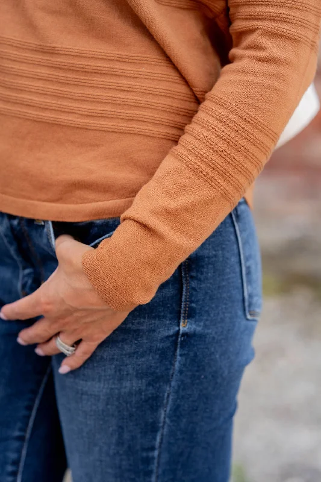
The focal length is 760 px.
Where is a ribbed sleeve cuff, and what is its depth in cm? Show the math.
Location: (104, 284)
Edges: (83, 255), (124, 311)
Size in pixels = √((124 − 83)² + (311 − 255)²) = 69 px
Actual size ≈ 7.5 cm
Depth = focal length × actual size ÷ size in pixels = 760 × 7.5 ÷ 69 = 82.6 cm
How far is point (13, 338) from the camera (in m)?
1.00
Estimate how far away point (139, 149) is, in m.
0.86
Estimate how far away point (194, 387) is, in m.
0.90
